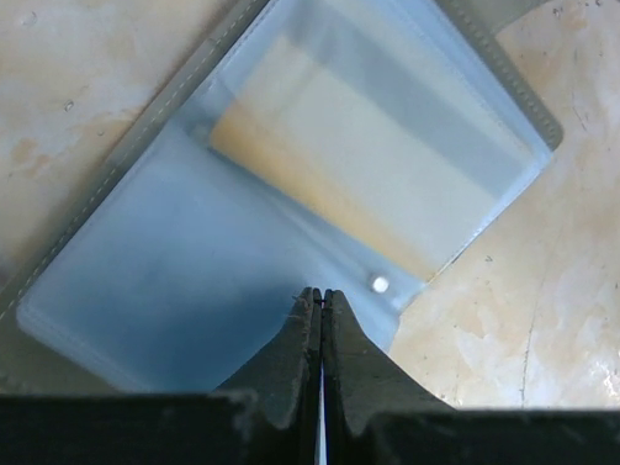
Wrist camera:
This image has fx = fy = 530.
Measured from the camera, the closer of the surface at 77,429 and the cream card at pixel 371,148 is the surface at 77,429.
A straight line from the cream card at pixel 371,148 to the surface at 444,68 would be 3.1 cm long.
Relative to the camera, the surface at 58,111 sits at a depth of 13.7 cm.
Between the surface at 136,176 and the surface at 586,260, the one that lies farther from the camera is the surface at 586,260.
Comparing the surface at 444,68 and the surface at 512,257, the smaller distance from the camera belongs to the surface at 444,68.
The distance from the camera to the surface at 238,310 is 14.2 cm.
